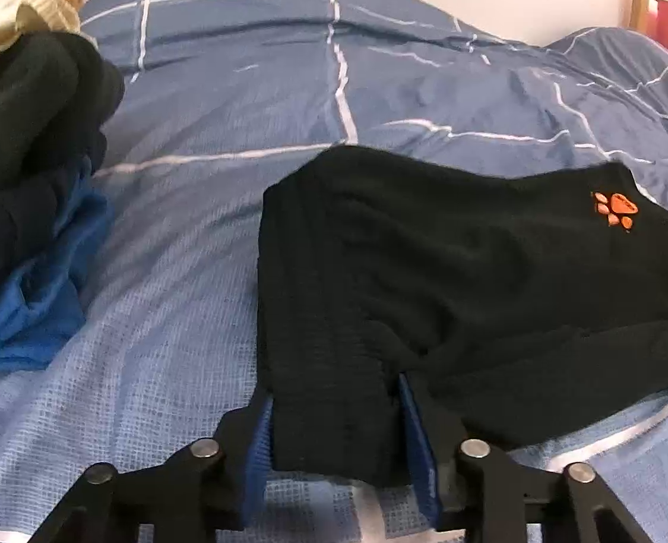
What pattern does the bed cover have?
It has white lines crossing a blue background to form large checks.

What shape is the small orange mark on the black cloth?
A paw print

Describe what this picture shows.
A two-fingered gripper is at the edge of a folded black garment lying on a blue bed cover, with more clothes piled at the left.

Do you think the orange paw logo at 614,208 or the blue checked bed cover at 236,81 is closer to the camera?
the orange paw logo

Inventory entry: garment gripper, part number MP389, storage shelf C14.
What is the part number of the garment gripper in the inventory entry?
The part number is MP389.

